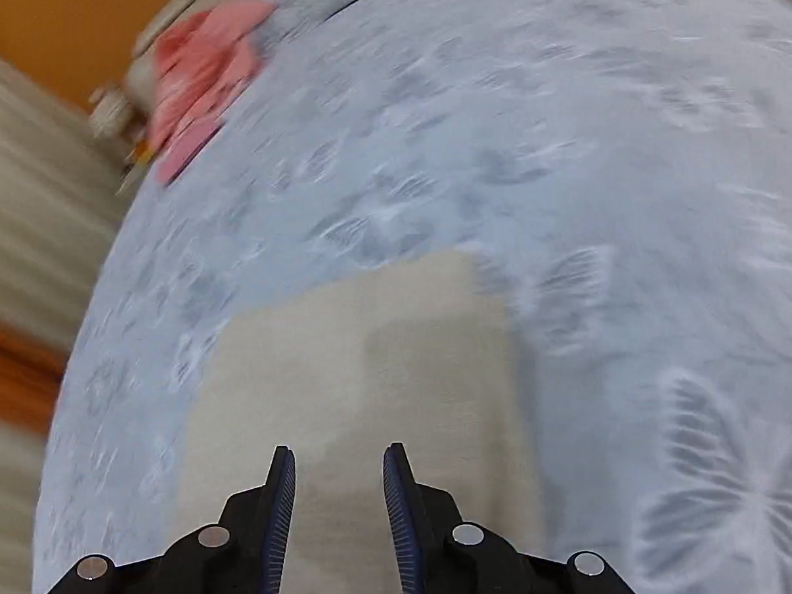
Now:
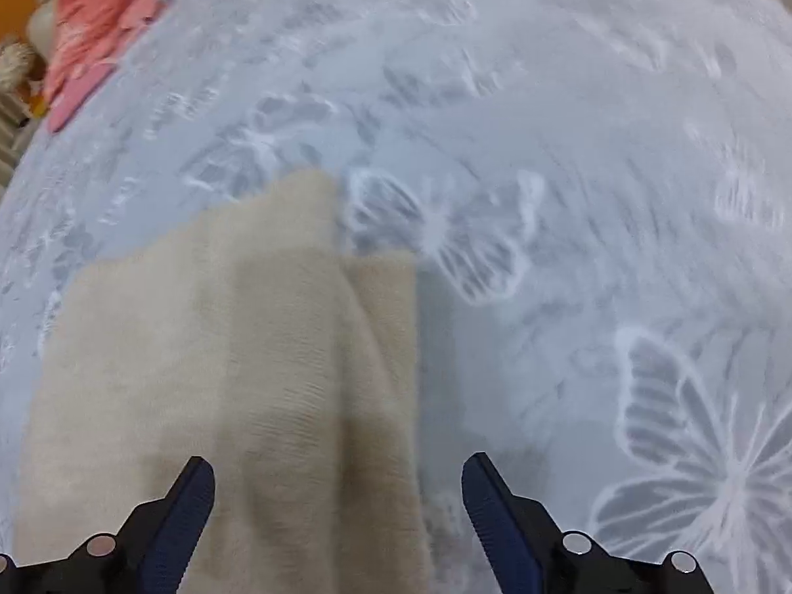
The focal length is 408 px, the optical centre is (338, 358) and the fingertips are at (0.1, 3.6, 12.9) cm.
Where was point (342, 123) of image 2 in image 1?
[447, 199]
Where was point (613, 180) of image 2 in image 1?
[662, 244]
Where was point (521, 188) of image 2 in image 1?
[591, 257]
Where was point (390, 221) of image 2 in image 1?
[490, 287]
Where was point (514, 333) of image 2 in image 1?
[583, 377]
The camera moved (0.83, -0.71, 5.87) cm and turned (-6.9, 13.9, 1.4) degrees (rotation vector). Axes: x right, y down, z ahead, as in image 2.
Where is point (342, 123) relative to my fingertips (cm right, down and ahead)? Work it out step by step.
Same point in image 1: (447, 199)
Lens distortion: too large to triangulate
Depth ~ 25.6 cm
Right of the camera ~ 0.3 cm
Down from the camera ~ -16.8 cm
Offset = (right, down, depth) - fingertips = (0.3, -16.8, 25.6) - (0.1, 3.6, 12.9) = (0.2, -20.4, 12.7) cm
Would closing now pinch that exact spot? no
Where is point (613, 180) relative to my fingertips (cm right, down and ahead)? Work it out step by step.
Same point in image 1: (662, 244)
Lens distortion: too large to triangulate
Depth ~ 16.3 cm
Right of the camera ~ 14.5 cm
Down from the camera ~ -9.4 cm
Offset = (right, down, depth) - fingertips = (14.5, -9.4, 16.3) - (0.1, 3.6, 12.9) = (14.4, -13.0, 3.4) cm
Would closing now pinch that exact spot? no
